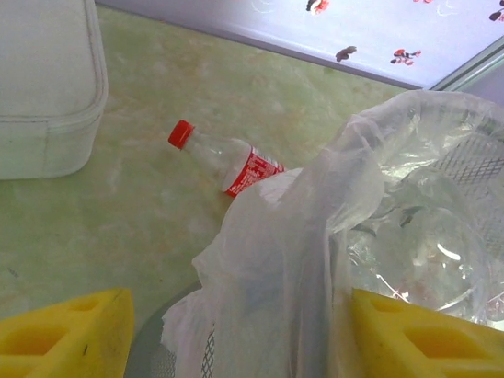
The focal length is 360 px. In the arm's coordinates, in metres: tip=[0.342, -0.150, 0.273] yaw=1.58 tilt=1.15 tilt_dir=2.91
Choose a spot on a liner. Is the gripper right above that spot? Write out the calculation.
Liner: pixel (303, 227)
Spot straight below the gripper: (230, 285)
Offset right in the picture ≈ 0.012 m
Offset up in the picture ≈ 0.012 m
Picture right, in the arm's axes = (cos(yaw), sin(yaw)) = (cos(1.58), sin(1.58)) = (-0.009, 1.000)
Picture up, in the arm's axes = (-sin(yaw), cos(yaw)) = (-1.000, -0.009)
Move = offset right × picture right + offset up × picture up = 0.012 × (-0.009, 1.000) + 0.012 × (-1.000, -0.009) = (-0.012, 0.012) m
Goal = tip + move = (0.342, -0.150) + (-0.012, 0.012) = (0.330, -0.138) m
Distance to move = √((-0.012)² + 0.012²) = 0.017 m
Lined up (within 0.02 m)? 0.017 < 0.02, so yes
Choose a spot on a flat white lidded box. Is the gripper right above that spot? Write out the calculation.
Flat white lidded box: pixel (10, 71)
Spot straight below the gripper: (230, 285)
Offset right in the picture ≈ -0.112 m
Offset up in the picture ≈ 0.186 m
Picture right, in the arm's axes = (cos(yaw), sin(yaw)) = (cos(1.58), sin(1.58)) = (-0.009, 1.000)
Picture up, in the arm's axes = (-sin(yaw), cos(yaw)) = (-1.000, -0.009)
Move = offset right × picture right + offset up × picture up = -0.112 × (-0.009, 1.000) + 0.186 × (-1.000, -0.009) = (-0.185, -0.114) m
Goal = tip + move = (0.342, -0.150) + (-0.185, -0.114) = (0.157, -0.264) m
Distance to move = √((-0.185)² + (-0.114)²) = 0.217 m
Lined up (within 0.02 m)? 0.217 ≥ 0.02, so no
